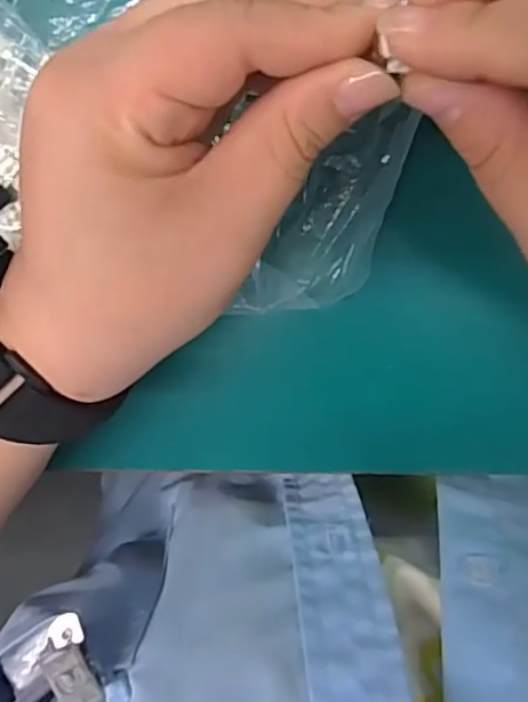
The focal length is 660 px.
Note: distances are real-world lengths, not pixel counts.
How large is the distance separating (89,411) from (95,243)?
6.5 centimetres

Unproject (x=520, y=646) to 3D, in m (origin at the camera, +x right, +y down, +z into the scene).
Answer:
(0.077, 0.087, 0.208)

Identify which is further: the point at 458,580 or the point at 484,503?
the point at 484,503

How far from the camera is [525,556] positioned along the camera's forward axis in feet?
0.77

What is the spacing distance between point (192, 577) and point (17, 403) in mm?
96

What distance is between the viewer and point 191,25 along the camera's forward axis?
130 mm

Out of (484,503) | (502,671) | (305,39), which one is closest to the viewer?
(305,39)

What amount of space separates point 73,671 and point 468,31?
0.20 m

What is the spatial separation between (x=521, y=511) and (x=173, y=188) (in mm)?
198

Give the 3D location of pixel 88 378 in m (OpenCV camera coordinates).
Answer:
(-0.047, 0.006, 0.181)

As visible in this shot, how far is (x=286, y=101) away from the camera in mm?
146

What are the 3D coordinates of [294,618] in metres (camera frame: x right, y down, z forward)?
(0.010, 0.083, 0.220)

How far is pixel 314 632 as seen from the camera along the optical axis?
0.22 m

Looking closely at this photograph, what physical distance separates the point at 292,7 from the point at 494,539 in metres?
0.19

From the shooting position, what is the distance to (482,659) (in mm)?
207

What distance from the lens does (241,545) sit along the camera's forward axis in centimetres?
25.1

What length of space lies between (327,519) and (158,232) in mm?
152

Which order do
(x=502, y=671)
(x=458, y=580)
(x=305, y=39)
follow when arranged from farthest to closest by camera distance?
(x=458, y=580), (x=502, y=671), (x=305, y=39)

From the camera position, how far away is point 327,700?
20.2 cm

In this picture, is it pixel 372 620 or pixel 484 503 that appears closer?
pixel 372 620

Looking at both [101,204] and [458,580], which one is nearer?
[101,204]

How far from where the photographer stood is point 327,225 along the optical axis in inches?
9.62

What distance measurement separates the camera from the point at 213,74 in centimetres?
13.2
